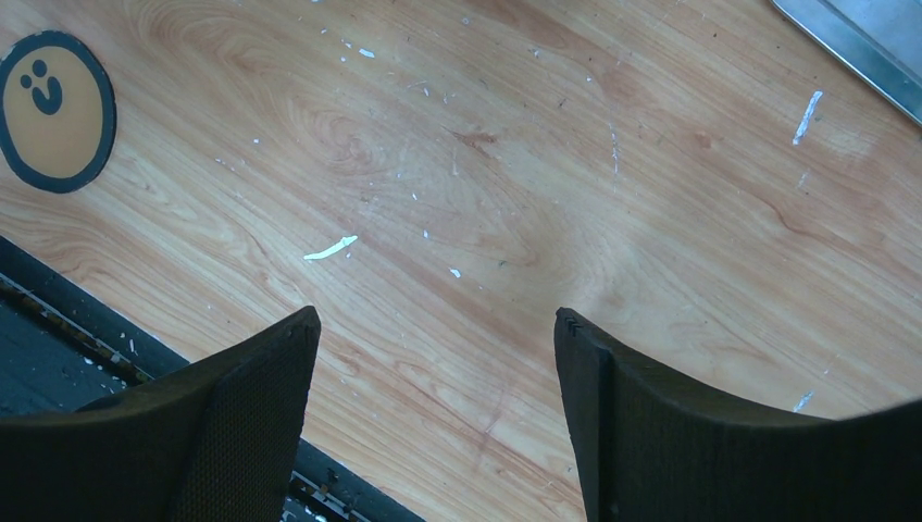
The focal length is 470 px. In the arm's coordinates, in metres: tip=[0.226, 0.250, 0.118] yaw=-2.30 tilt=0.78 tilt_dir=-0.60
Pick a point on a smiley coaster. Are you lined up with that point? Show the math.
Smiley coaster: at (55, 86)
Going straight down, the gripper lands at: (471, 275)
Offset right in the picture ~ -0.245 m
Offset up in the picture ~ 0.107 m
Picture right, in the arm's axes = (cos(yaw), sin(yaw)) = (cos(-2.30), sin(-2.30)) = (-0.666, -0.746)
Picture up, in the arm's axes = (-sin(yaw), cos(yaw)) = (0.746, -0.666)
Move = offset right * picture right + offset up * picture up = -0.245 * (-0.666, -0.746) + 0.107 * (0.746, -0.666) = (0.243, 0.112) m
New position = tip + move = (0.226, 0.250) + (0.243, 0.112) = (0.469, 0.362) m
Distance to move = sqrt(0.243**2 + 0.112**2) = 0.268 m
Lined up (within 0.02 m)? 0.268 >= 0.02, so no
